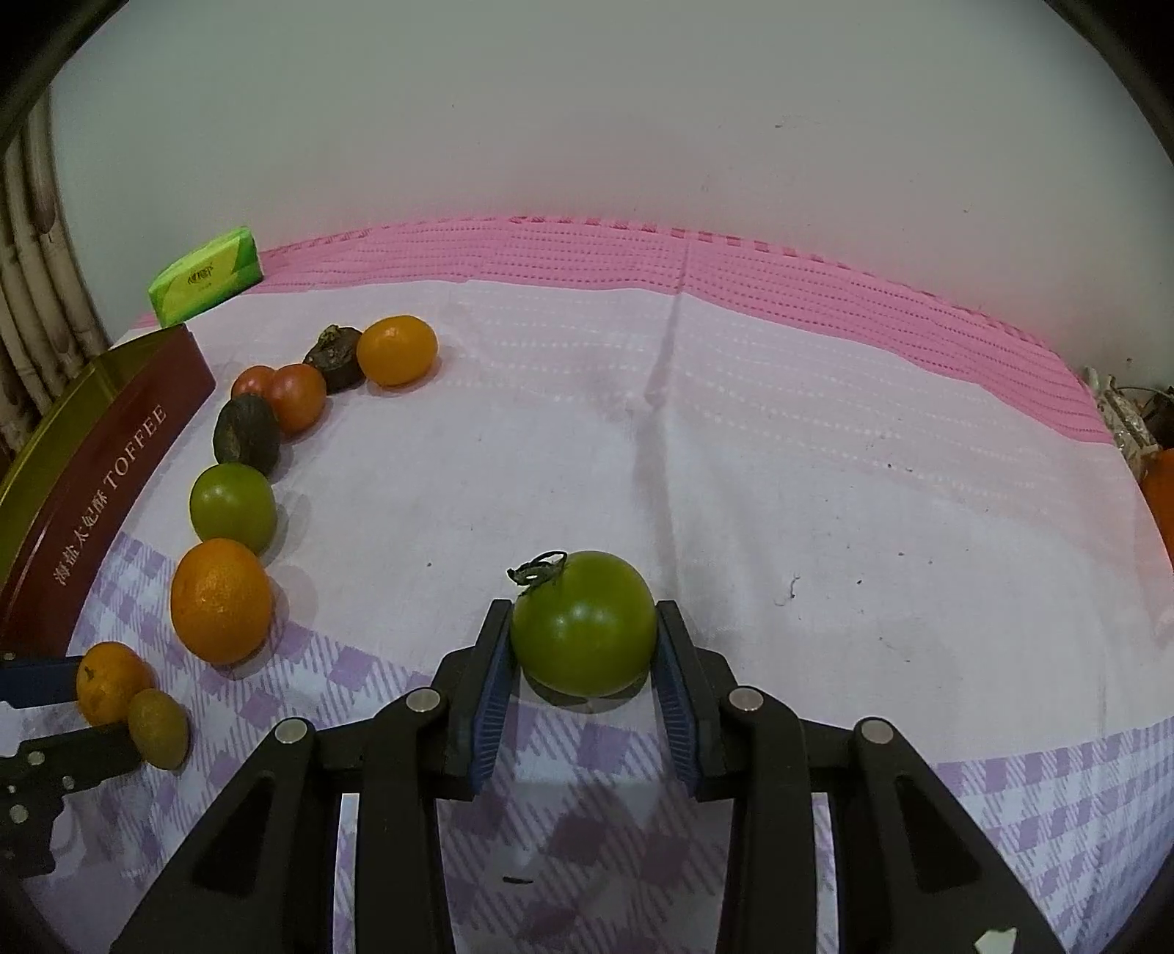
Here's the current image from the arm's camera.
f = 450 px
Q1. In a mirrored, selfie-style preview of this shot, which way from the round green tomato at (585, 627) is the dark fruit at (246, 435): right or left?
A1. right

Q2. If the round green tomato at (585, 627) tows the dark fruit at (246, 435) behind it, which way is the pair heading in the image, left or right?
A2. right

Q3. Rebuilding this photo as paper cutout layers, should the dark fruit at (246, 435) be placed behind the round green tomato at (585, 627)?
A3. yes

